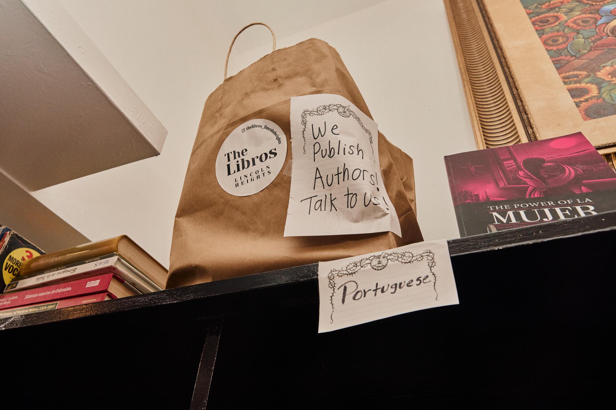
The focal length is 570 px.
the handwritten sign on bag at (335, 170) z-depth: 26 in
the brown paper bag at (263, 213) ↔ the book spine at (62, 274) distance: 14 in
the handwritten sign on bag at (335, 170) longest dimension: 7 in
